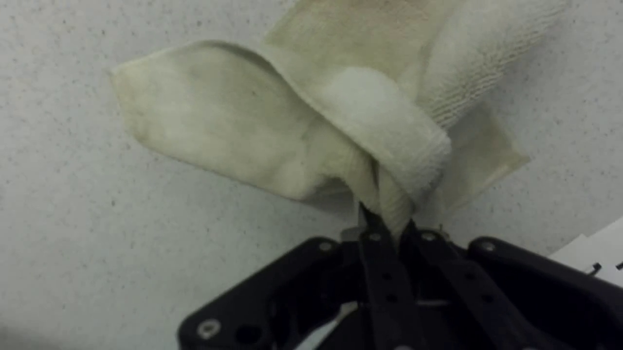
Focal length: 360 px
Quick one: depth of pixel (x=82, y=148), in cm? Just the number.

22.0

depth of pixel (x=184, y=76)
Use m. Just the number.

0.179

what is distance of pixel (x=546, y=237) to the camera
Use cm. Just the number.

25.6

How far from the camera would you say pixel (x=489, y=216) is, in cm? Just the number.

24.9

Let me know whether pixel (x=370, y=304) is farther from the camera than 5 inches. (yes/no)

No

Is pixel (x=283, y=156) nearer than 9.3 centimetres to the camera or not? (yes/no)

No

